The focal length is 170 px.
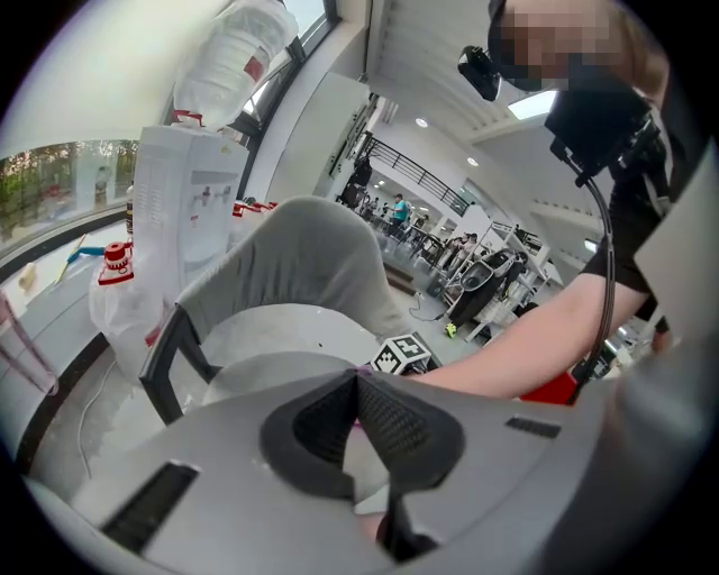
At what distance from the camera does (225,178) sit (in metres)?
0.433

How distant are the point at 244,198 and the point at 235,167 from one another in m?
1.231

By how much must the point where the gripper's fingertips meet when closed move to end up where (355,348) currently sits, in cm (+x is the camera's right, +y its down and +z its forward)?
(-2.6, 37.8, 106.4)

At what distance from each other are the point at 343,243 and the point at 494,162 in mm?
3599

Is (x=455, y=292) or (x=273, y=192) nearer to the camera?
(x=273, y=192)

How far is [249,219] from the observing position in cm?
98.7

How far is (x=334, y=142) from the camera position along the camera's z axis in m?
1.208

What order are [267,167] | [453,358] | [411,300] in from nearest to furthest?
1. [267,167]
2. [453,358]
3. [411,300]

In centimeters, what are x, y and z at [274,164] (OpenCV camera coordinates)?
(-76.0, -113.5, 125.8)

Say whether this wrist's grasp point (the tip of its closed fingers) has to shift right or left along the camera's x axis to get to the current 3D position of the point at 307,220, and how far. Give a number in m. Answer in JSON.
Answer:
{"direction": "left", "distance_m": 0.121}

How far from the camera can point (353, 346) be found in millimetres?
1186

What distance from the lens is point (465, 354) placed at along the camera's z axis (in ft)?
6.421

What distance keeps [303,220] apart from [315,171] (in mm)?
1355

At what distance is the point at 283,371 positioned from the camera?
1.197 ft

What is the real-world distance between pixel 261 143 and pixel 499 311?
360.5cm

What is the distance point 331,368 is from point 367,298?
0.722 ft

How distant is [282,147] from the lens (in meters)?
1.192

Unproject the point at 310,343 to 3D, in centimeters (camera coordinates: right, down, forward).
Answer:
(-29.9, 34.5, 102.4)

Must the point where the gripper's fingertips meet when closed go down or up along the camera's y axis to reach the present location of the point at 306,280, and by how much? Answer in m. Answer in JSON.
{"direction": "up", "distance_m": 0.075}

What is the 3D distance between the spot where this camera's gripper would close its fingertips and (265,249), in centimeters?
31.7

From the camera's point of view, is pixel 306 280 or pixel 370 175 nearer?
pixel 306 280

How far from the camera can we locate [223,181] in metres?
0.433

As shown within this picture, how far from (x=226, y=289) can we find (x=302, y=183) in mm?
1492

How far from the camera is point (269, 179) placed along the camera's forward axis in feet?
4.319

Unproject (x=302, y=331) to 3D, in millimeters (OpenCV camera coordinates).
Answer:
(-362, 285, 1067)

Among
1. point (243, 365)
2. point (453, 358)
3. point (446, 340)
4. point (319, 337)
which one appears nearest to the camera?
point (243, 365)
